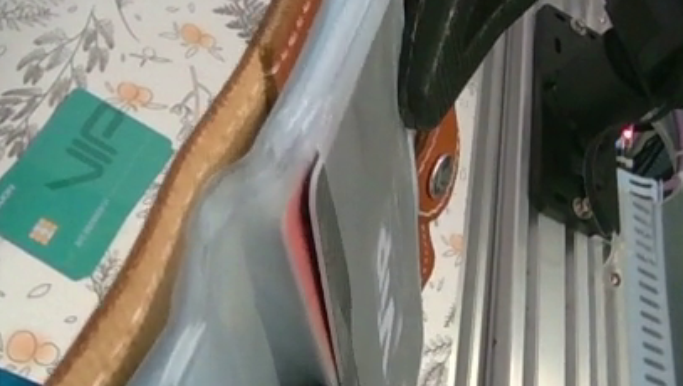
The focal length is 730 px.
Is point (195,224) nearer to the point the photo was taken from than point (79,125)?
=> Yes.
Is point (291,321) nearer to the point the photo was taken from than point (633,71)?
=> Yes.
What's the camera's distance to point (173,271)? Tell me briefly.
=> Approximately 73 millimeters.
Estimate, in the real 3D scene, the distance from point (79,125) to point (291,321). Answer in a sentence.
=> It's about 298 millimeters.
